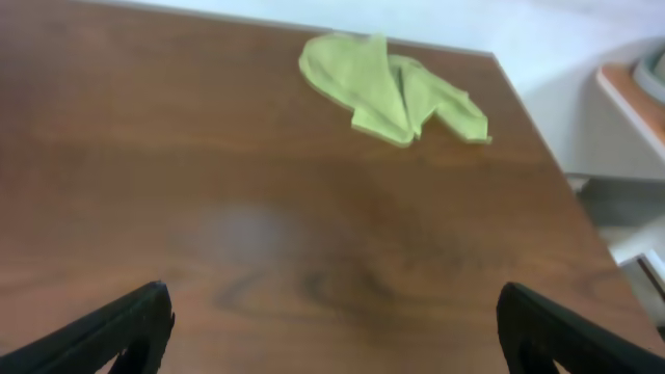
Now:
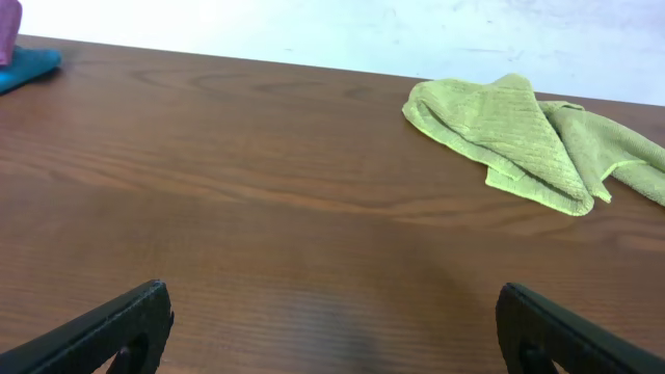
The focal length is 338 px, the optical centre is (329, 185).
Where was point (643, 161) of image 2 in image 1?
[452, 102]
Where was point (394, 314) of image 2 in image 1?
[285, 211]
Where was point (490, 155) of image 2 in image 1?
[357, 101]
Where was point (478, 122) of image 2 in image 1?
[350, 76]
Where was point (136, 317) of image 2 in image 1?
on the gripper
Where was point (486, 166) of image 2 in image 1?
[354, 109]
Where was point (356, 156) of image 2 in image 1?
[262, 105]
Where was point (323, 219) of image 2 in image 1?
[240, 156]
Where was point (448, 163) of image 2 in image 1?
[328, 108]
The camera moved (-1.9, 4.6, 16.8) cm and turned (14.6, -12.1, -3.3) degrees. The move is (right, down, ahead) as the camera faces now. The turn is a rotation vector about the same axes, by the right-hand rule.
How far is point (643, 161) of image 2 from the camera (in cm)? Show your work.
In image 1: (452, 102)
Lens distortion: small
Corrected for the turn = (452, 102) rotated by (-14.6, 12.1, 3.3) degrees = (539, 196)
Disparity in x = 539 - 643 = -104 px
Pixels from centre = 539 - 329 = 210 px
Depth = (focal length * move right - pixels from centre * move ahead) / disparity = (338 * (-1.9) - 210 * 16.8) / (-104) = (-642.2 - 3528) / (-104) = -4170.2 / (-104) = 40.1 cm
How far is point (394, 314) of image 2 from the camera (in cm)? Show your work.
In image 1: (285, 211)
Lens distortion: small
Corrected for the turn = (285, 211) rotated by (-14.6, 12.1, 3.3) degrees = (353, 301)
Disparity in x = 353 - 394 = -41 px
Pixels from centre = 353 - 329 = 24 px
Depth = (focal length * move right - pixels from centre * move ahead) / disparity = (338 * (-1.9) - 24 * 16.8) / (-41) = (-642.2 - 403.2) / (-41) = -1045.4 / (-41) = 25.5 cm
